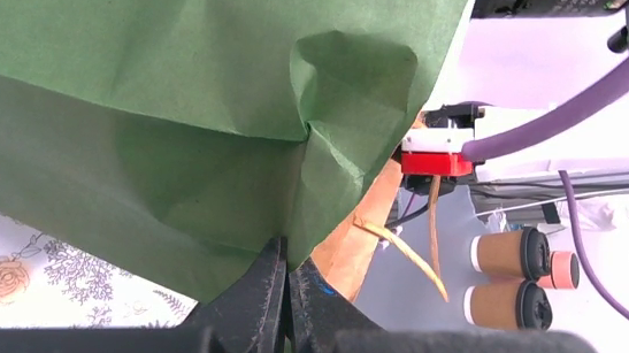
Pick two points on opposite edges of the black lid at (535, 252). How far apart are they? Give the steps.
Actual span: about 8.0 cm
Endpoints: (535, 229), (535, 279)
Span in the image = 279 - 229 = 50 px
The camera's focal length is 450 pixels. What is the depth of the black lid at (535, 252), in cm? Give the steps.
Distance = focal length * actual span / span in the image = 450 * 8.0 / 50 = 72.0 cm
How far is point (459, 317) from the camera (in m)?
0.720
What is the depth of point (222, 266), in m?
0.153
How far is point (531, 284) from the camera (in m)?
0.690
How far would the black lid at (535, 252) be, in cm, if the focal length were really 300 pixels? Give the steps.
Distance = focal length * actual span / span in the image = 300 * 8.0 / 50 = 48.0 cm
